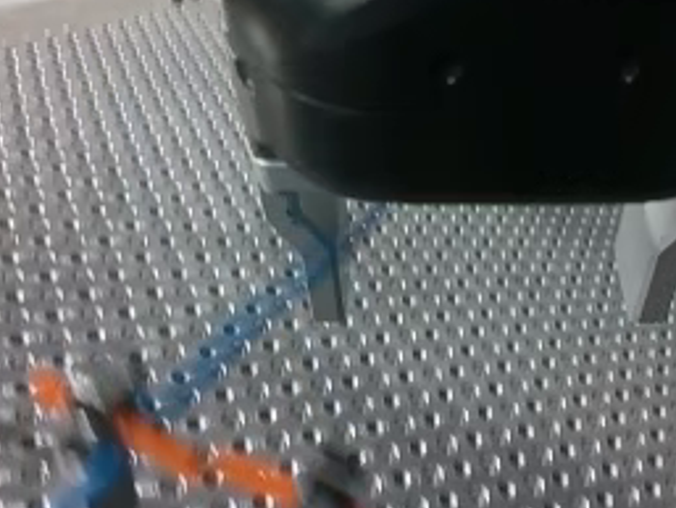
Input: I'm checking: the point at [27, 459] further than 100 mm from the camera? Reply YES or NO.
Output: YES
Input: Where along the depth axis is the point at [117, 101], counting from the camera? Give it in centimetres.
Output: It's about 53.7 cm away.
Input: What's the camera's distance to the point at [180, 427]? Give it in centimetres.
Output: It's roughly 31.4 cm from the lens.
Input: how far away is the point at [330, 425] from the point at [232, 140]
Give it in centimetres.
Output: Approximately 25.5 cm.
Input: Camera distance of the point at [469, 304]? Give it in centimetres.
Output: Roughly 43.2 cm from the viewpoint.
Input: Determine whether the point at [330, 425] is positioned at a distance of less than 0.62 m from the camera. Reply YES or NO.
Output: YES
